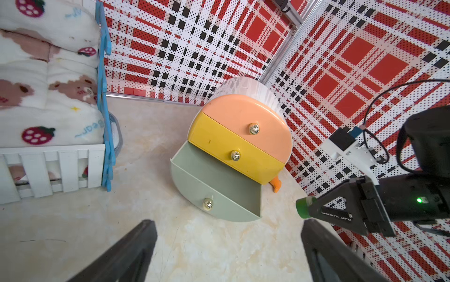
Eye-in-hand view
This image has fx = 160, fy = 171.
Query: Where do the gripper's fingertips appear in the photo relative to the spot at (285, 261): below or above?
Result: Above
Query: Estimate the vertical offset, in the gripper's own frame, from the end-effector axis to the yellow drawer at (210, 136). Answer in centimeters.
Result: Down by 6.5 cm
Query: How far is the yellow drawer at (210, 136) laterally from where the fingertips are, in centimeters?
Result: Left by 3.8 cm
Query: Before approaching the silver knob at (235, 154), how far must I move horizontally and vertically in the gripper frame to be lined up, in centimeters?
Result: Right by 1.7 cm and down by 9.7 cm
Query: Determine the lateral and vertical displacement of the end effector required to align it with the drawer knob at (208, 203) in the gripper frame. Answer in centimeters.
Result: Left by 3.8 cm and down by 16.6 cm
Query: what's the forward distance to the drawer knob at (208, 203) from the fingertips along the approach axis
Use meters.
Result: Around 0.170 m
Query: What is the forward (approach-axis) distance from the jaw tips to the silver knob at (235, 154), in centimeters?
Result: Around 23.4 cm
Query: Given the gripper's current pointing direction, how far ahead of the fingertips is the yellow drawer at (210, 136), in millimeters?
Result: Around 252 mm
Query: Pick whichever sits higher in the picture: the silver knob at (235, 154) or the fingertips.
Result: The silver knob at (235, 154)
